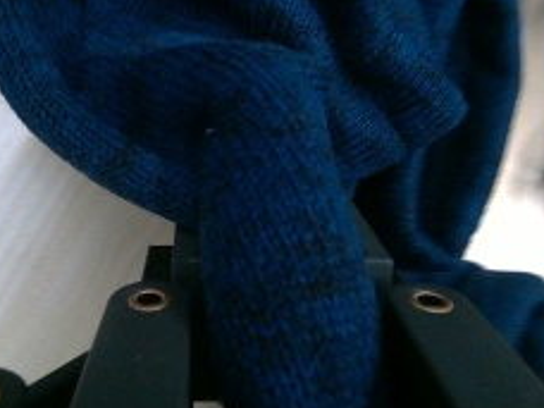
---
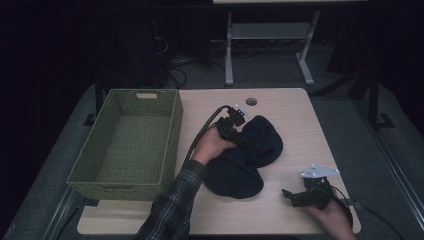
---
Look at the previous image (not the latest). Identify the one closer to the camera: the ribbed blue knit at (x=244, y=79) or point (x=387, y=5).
the ribbed blue knit at (x=244, y=79)
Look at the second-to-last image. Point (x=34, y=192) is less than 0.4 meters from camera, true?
yes
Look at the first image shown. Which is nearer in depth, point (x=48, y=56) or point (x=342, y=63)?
point (x=48, y=56)
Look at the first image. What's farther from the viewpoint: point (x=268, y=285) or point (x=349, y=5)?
point (x=349, y=5)
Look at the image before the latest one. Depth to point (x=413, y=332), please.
~0.072 meters
